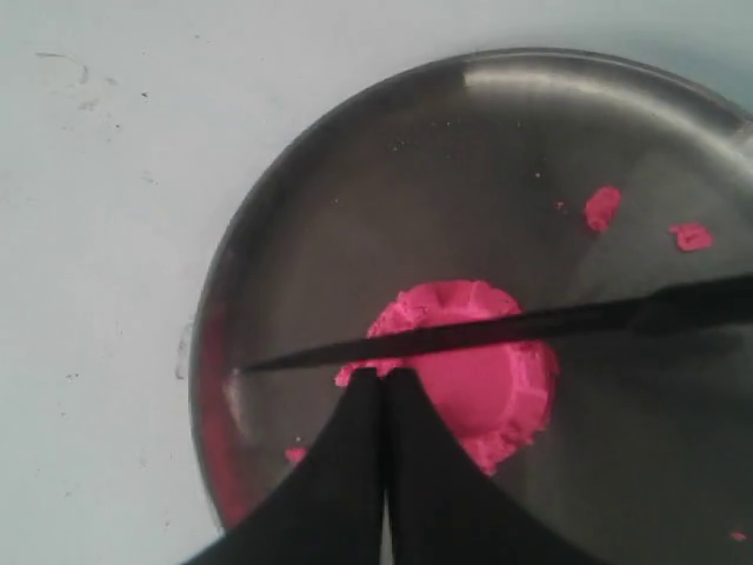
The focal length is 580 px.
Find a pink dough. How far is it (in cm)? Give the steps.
Position in the image: (602, 205)
Edge pixels: (590, 228), (612, 186)
Size in pixels = √((612 - 590)² + (228 - 186)²) = 47 px
True size ≈ 2.1 cm
Distance from the camera = focal length × true size / size in pixels = 580 × 2.1 / 47 = 25.9 cm
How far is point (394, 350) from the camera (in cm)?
21.8
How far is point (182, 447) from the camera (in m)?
0.225
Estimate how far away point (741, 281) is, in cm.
22.8
